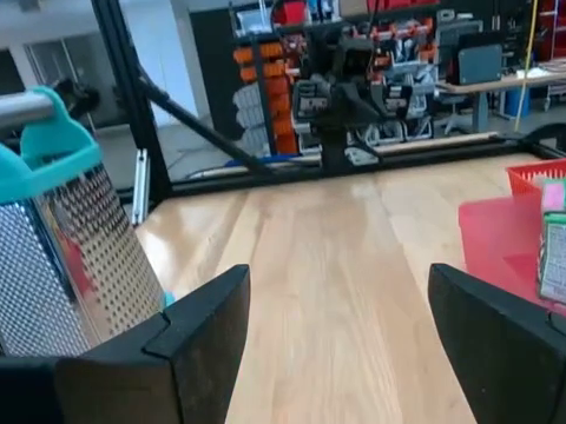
which of the grater near (x=53, y=224) and pixel (x=488, y=243) does the camera see from farther away
(A) pixel (x=488, y=243)
(B) the grater near (x=53, y=224)
(A) pixel (x=488, y=243)
Less than 40 cm from the camera: is that where pixel (x=24, y=236) is?
(A) Yes
(B) No
(A) Yes
Range to pixel (x=218, y=44)?
(A) 205.8 cm
(B) 404.3 cm
(B) 404.3 cm
Work out how far pixel (x=553, y=382) is from the camera's viewpoint.
(A) 5.8 cm
(B) 9.0 cm
(C) 3.7 cm
(A) 5.8 cm
